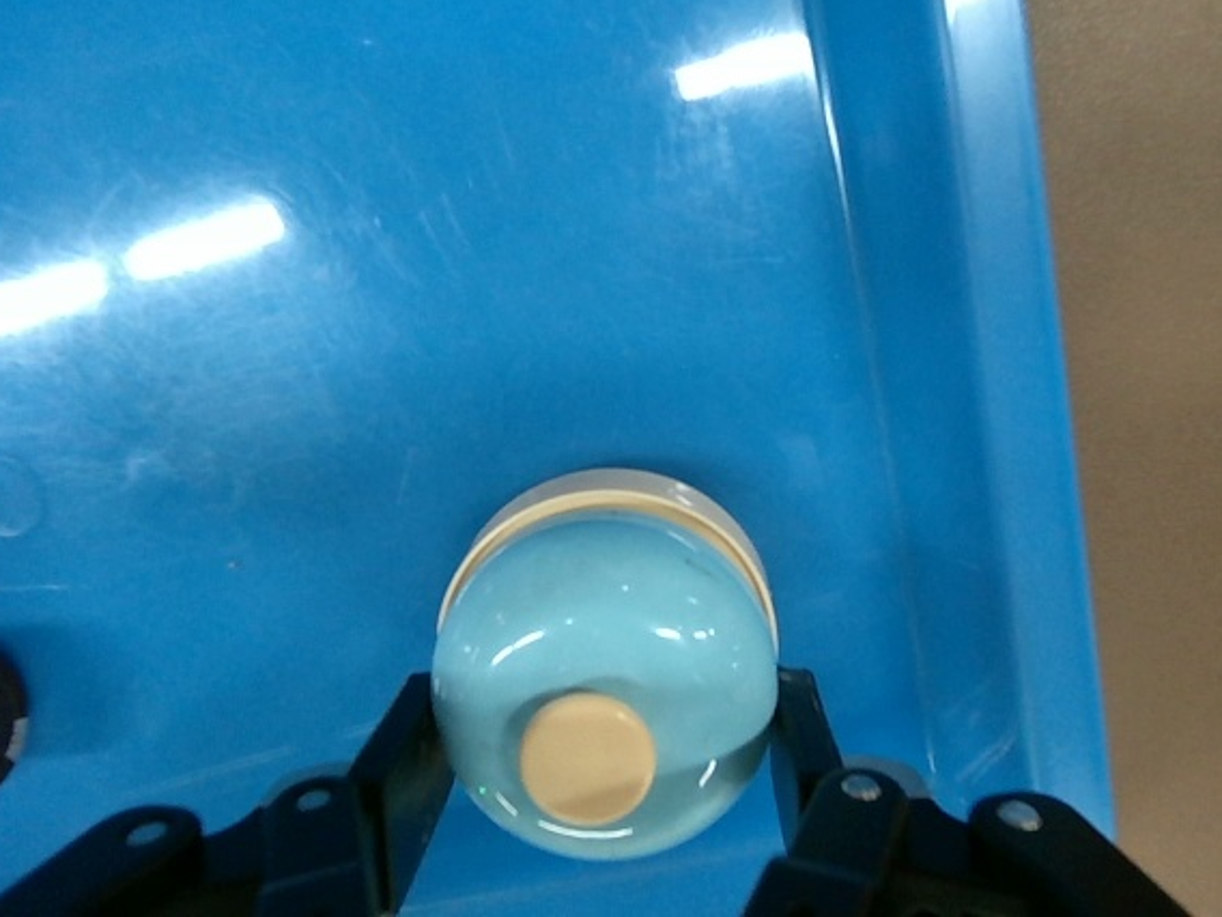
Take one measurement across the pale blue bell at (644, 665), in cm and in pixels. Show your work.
Real size ≈ 5.5 cm
Opposite edges: (433, 665), (777, 665)
Size in pixels = 777 - 433 = 344 px
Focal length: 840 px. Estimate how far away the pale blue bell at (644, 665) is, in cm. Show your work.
Depth = focal length * real size / size in pixels = 840 * 5.5 / 344 = 13.4 cm
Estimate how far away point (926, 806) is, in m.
0.116
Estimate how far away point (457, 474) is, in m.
0.164
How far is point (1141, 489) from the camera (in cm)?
16.9
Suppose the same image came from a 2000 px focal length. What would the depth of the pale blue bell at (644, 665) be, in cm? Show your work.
Depth = focal length * real size / size in pixels = 2000 * 5.5 / 344 = 32.0 cm
